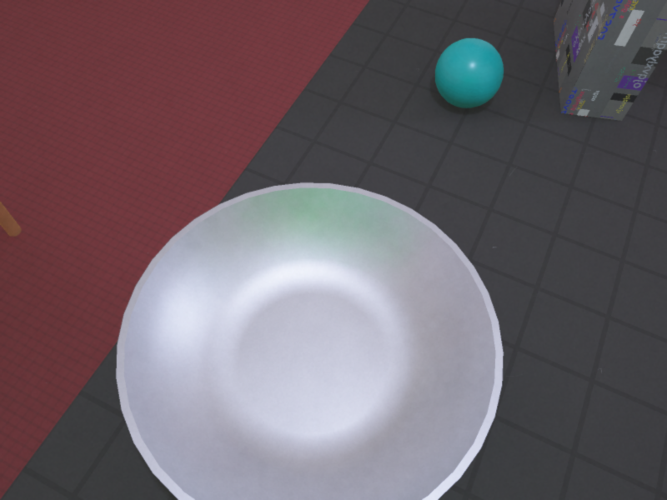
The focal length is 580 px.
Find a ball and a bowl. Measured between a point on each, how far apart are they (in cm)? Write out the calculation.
Ball: at (468, 72), depth ≈ 32.7 cm
Bowl: at (309, 352), depth ≈ 26.7 cm
Gap across the image ≈ 17.1 cm
Depth gap = 32.7 - 26.7 = 6.0 cm
Distance = √(gap across the image² + depth gap²) = √(17.1² + 6.0²) = 18.1 cm
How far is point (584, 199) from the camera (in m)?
0.324
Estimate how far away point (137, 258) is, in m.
1.244
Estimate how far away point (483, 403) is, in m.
0.229
